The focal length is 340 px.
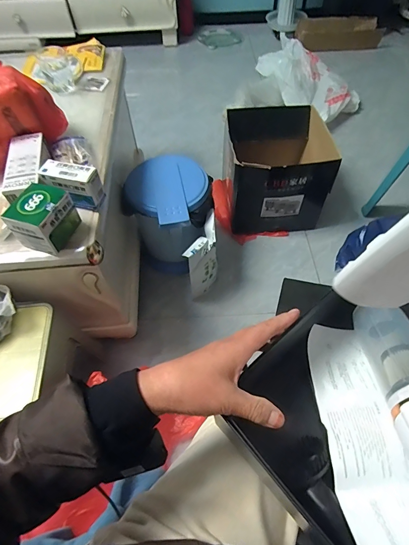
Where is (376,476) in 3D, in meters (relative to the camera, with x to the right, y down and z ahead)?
(0.182, 0.216, 0.355)

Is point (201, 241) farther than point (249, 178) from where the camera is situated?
No

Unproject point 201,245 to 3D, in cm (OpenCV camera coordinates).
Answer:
(-0.7, -7.2, 89.8)

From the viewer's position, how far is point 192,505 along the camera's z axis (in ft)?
1.28

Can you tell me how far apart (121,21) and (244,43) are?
760 mm

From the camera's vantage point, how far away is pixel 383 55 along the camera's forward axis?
1.99m

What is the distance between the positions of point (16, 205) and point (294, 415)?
524 mm

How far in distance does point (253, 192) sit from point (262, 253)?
0.695 ft

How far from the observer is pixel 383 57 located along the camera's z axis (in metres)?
1.99

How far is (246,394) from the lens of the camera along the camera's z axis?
314mm

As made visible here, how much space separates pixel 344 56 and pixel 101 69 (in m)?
1.63

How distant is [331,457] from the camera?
14.17 inches

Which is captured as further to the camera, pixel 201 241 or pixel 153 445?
pixel 201 241

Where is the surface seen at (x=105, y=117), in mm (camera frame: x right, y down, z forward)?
(-247, -386, 836)

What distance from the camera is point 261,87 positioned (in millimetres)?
1574

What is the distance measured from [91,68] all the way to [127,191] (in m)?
0.37

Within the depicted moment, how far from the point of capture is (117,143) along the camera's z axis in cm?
83.8

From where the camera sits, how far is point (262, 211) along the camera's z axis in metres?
1.11

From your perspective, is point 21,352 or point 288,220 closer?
point 21,352

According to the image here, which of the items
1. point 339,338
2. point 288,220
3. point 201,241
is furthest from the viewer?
point 288,220

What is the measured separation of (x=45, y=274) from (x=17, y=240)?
9.5 centimetres

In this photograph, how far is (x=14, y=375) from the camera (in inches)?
25.00

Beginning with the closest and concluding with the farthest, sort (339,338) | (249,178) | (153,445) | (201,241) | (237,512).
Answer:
(153,445), (237,512), (339,338), (201,241), (249,178)
